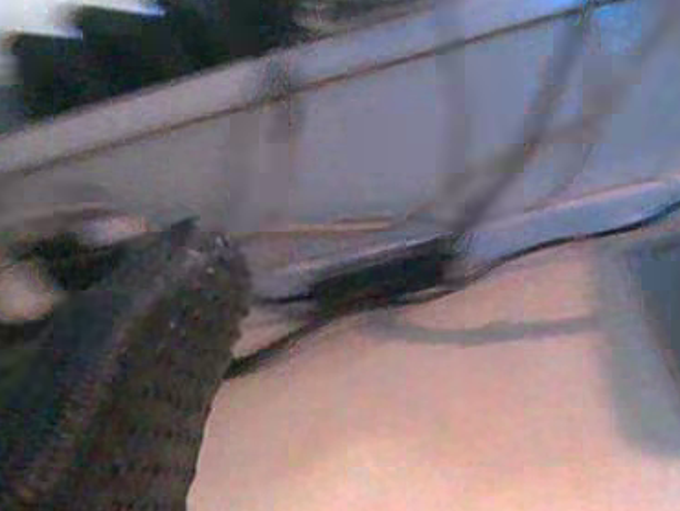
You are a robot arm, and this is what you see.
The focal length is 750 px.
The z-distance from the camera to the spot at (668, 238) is 57 cm.
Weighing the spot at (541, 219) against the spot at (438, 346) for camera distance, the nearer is the spot at (438, 346).
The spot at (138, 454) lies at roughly 8 cm from the camera.
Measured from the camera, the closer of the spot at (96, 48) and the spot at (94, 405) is the spot at (94, 405).
